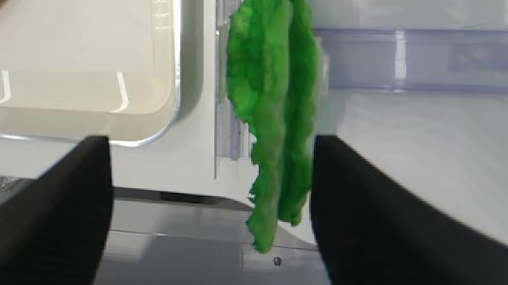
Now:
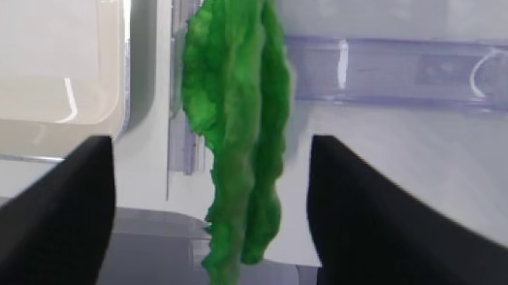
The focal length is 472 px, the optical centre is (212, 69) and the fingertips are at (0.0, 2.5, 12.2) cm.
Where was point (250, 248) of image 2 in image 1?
[287, 204]
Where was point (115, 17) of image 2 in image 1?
[167, 15]
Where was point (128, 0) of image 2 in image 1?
out of view
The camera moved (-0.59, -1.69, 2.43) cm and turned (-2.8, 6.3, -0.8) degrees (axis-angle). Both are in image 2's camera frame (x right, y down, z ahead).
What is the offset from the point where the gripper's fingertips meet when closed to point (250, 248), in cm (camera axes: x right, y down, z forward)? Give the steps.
Same point in image 1: (287, 204)
Lens distortion: small
Without the rotation = (287, 204) rotated by (2.8, -6.3, 0.8) degrees = (232, 179)
Disparity in y = 179 - 248 = -69 px
Pixels from centre = 179 - 69 = 110 px
Depth = (focal length * move down - pixels from centre * move ahead) / disparity = (472 * (-1.69) - 110 * 2.43) / (-69) = (-797.68 - 267.3) / (-69) = -1064.98 / (-69) = 15.4 cm
Right of the camera = (x - centre x) * depth / focal length = (250 - 212) * 15.4 / 472 = 1.2 cm
Down from the camera = (y - centre y) * depth / focal length = (248 - 69) * 15.4 / 472 = 5.8 cm
From the fingertips = (right, down, depth) - fingertips = (1.2, 5.8, 15.4) - (0.0, 2.5, 12.2) = (1.2, 3.3, 3.2) cm
Would the fingertips close on that exact spot? no
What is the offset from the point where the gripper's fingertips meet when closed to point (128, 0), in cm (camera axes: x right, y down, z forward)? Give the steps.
Same point in image 1: out of view, so can't triangulate
Depth ~ 21.6 cm
Right of the camera = (x - centre x) * depth / focal length = (128 - 212) * 21.6 / 472 = -3.8 cm
Down from the camera = (y - centre y) * depth / focal length = (0 - 69) * 21.6 / 472 = -3.2 cm
From the fingertips = (right, down, depth) - fingertips = (-3.8, -3.2, 21.6) - (0.0, 2.5, 12.2) = (-3.8, -5.7, 9.4) cm
Would the fingertips close on that exact spot? no
